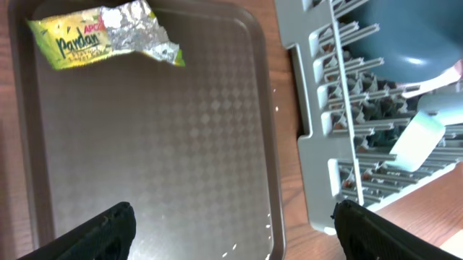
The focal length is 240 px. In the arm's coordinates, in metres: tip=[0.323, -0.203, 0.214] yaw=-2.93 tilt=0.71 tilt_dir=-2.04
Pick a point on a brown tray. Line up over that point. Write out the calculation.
Brown tray: at (148, 132)
Where the gripper would land: (146, 168)
Gap right in the image ≈ 0.001 m
Gap up in the image ≈ 0.044 m
Image right, in the arm's axes = (cos(yaw), sin(yaw)) = (cos(-2.93), sin(-2.93)) = (-0.978, -0.210)
Image up, in the arm's axes = (-sin(yaw), cos(yaw)) = (0.210, -0.978)
Move = gap right * image right + gap up * image up = 0.001 * (-0.978, -0.210) + 0.044 * (0.210, -0.978) = (0.008, -0.043) m
New position = tip + move = (0.323, -0.203) + (0.008, -0.043) = (0.331, -0.246) m
Distance to move = sqrt(0.008^2 + (-0.043)^2) = 0.044 m
Lined up before moving (within 0.02 m)? 0.044 >= 0.02, so no
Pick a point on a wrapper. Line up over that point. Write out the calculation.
Wrapper: at (92, 35)
Where the gripper would land: (146, 168)
Gap right in the image ≈ -0.065 m
Gap up in the image ≈ 0.150 m
Image right, in the arm's axes = (cos(yaw), sin(yaw)) = (cos(-2.93), sin(-2.93)) = (-0.978, -0.210)
Image up, in the arm's axes = (-sin(yaw), cos(yaw)) = (0.210, -0.978)
Move = gap right * image right + gap up * image up = -0.065 * (-0.978, -0.210) + 0.150 * (0.210, -0.978) = (0.095, -0.133) m
New position = tip + move = (0.323, -0.203) + (0.095, -0.133) = (0.418, -0.336) m
Distance to move = sqrt(0.095^2 + (-0.133)^2) = 0.163 m
Lined up before moving (within 0.02 m)? 0.163 >= 0.02, so no
